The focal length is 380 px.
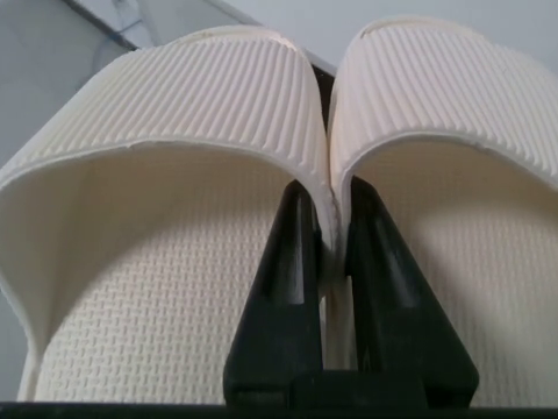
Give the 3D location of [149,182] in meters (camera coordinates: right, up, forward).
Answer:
(-0.050, 0.011, 0.151)

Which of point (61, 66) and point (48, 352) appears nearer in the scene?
point (48, 352)

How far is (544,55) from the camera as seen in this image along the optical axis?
33.7 cm

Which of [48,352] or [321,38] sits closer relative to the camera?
[48,352]

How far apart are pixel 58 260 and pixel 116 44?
68.48 inches

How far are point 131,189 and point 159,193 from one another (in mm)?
10

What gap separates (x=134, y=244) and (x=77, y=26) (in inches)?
75.97

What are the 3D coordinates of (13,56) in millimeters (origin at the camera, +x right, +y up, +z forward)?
(-1107, 639, 1651)

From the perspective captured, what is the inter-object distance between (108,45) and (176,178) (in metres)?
1.744

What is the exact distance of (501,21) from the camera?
0.360m

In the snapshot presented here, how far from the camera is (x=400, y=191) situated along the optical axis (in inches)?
5.59

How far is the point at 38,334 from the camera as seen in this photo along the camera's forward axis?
0.127 m

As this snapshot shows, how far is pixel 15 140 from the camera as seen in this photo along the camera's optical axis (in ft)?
4.773

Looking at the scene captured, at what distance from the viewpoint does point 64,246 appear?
0.136 metres

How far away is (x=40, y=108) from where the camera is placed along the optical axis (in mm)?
1514

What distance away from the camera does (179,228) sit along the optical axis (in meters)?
0.144

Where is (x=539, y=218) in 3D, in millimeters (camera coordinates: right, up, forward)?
(94, -3, 131)

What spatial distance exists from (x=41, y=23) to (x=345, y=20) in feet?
6.089

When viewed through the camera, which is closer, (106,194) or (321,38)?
(106,194)

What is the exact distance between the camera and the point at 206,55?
0.487ft

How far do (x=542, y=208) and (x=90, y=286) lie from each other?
161mm

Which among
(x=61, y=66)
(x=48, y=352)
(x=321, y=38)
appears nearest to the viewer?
(x=48, y=352)

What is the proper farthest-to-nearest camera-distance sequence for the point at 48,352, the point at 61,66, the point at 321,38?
the point at 61,66, the point at 321,38, the point at 48,352
